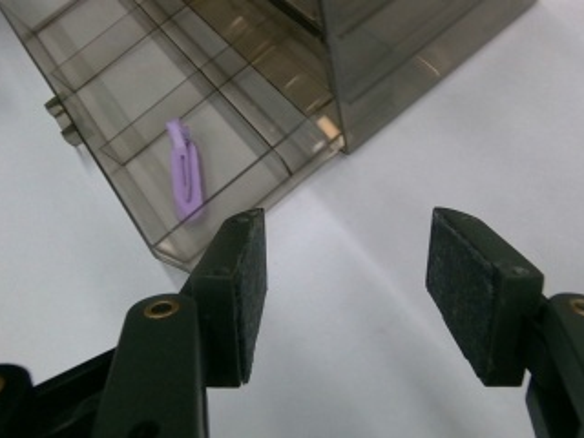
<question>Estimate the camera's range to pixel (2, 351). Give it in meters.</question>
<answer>approx. 0.194 m</answer>
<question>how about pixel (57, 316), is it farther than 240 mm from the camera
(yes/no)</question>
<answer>no</answer>
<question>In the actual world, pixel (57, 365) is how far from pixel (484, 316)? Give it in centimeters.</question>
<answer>approx. 18.7 cm</answer>
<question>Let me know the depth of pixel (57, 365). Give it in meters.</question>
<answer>approx. 0.184 m</answer>
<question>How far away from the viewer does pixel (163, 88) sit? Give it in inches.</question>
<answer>approx. 9.2 in</answer>
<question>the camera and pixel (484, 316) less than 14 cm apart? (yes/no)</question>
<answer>yes</answer>
